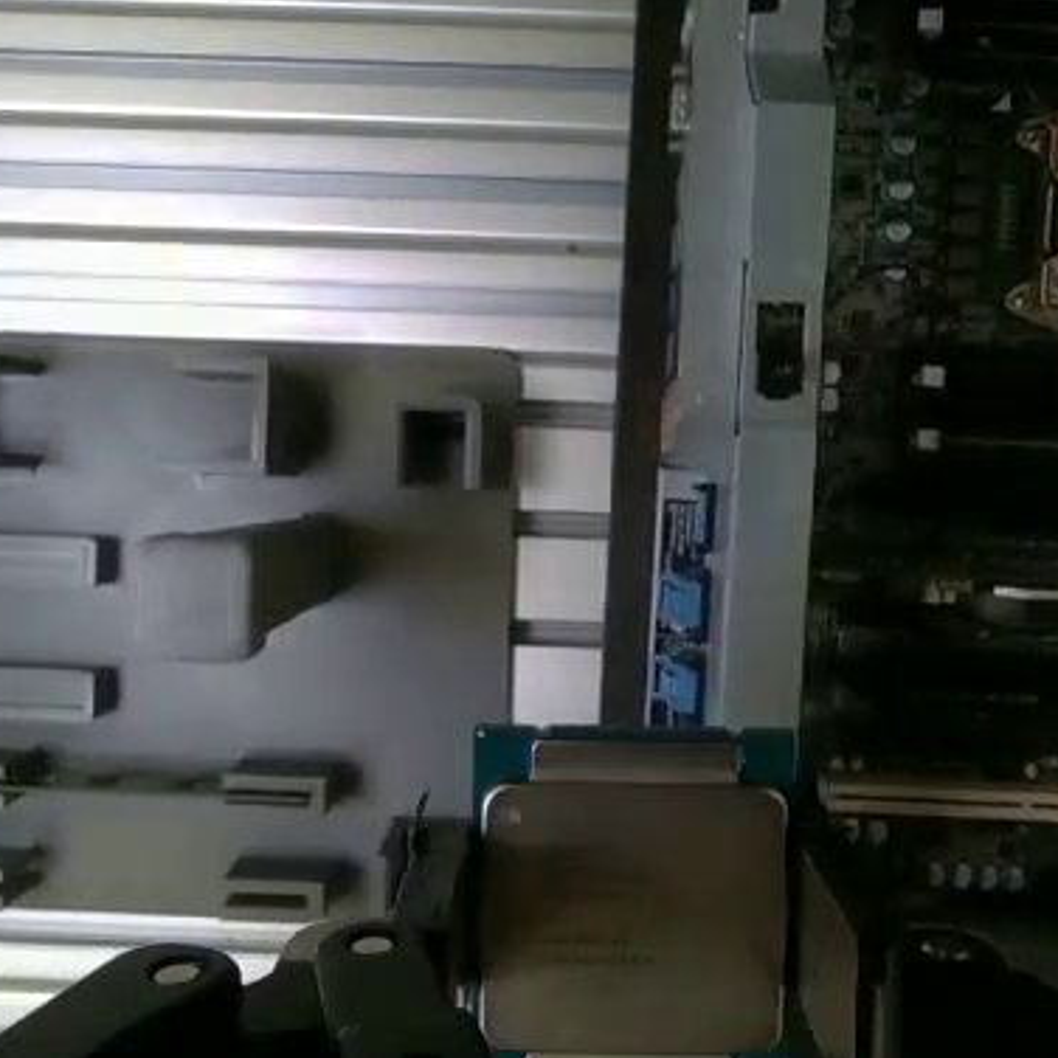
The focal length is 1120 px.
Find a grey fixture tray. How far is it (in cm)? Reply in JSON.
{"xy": [204, 626], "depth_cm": 25.8}
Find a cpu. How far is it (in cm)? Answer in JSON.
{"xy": [637, 927], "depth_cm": 15.5}
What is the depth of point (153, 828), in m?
0.40
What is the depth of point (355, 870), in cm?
39.9
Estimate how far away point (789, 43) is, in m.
0.24
